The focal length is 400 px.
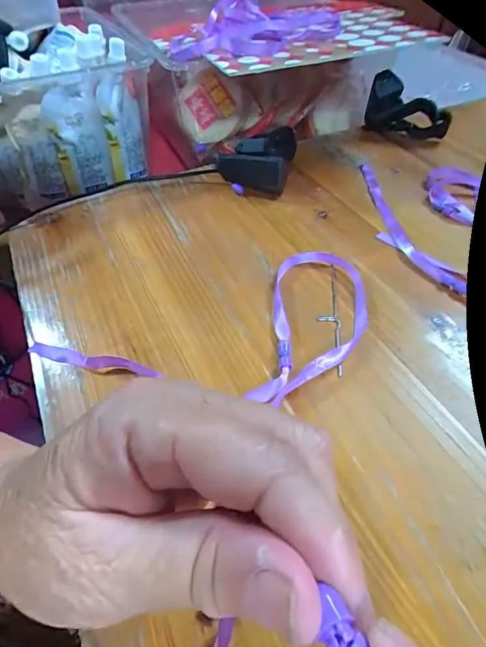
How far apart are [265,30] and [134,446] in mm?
478

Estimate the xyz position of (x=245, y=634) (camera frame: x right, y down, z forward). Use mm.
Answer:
(1, 137, 177)

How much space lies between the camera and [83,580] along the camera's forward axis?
0.095 m

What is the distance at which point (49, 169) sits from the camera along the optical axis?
444 millimetres

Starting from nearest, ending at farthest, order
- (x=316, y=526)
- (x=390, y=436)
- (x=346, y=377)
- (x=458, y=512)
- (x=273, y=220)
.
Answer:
(x=316, y=526) < (x=458, y=512) < (x=390, y=436) < (x=346, y=377) < (x=273, y=220)

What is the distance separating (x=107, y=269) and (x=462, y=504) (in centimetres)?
30.0

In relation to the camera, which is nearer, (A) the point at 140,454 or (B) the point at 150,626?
(A) the point at 140,454

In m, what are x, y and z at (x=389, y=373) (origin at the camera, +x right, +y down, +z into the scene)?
(0.097, 0.033, 0.264)

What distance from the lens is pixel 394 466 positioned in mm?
226

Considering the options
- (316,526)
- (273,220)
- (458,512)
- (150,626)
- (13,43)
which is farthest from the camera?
(13,43)

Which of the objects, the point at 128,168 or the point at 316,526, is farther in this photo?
the point at 128,168

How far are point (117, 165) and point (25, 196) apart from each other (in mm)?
110

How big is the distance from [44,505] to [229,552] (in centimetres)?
4.8

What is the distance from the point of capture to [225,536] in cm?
9.6

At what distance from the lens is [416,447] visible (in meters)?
0.232

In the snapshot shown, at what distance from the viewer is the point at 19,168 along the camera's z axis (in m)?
0.432

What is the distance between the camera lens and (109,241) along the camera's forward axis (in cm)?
36.0

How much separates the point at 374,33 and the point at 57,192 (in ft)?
1.304

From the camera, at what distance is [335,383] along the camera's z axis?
25.8cm

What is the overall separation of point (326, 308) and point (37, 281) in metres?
0.239

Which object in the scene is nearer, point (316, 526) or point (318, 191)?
point (316, 526)

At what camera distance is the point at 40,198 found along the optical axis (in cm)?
46.1

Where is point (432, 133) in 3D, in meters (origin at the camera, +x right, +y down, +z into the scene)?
(0.232, -0.232, 0.489)
